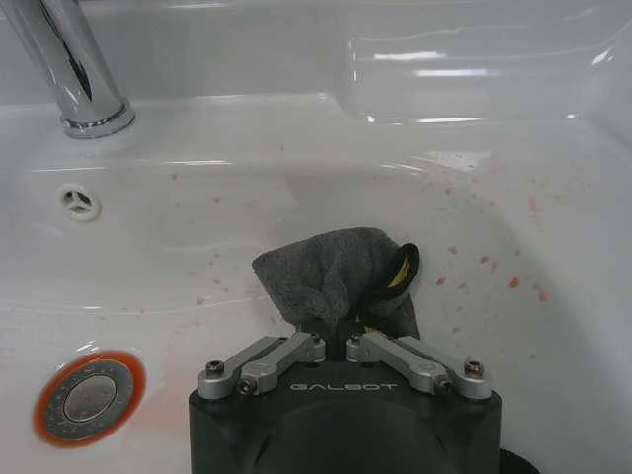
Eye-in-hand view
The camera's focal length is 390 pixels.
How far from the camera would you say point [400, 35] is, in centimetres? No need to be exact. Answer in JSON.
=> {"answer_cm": 27}
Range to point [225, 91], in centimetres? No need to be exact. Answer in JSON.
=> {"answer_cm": 30}
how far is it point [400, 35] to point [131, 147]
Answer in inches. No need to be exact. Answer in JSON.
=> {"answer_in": 8}
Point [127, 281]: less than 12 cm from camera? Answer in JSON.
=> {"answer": false}
